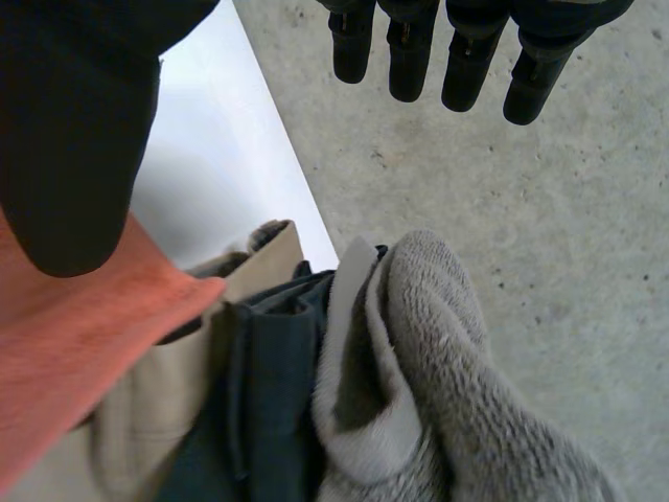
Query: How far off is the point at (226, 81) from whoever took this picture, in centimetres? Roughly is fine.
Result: 43 centimetres
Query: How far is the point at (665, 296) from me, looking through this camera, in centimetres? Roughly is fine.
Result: 54 centimetres
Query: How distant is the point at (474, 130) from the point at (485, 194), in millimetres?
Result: 85 millimetres
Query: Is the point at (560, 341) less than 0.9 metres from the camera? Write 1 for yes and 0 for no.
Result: 1
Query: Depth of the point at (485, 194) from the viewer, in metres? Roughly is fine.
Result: 0.55 metres
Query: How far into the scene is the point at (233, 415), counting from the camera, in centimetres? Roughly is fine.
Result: 14 centimetres
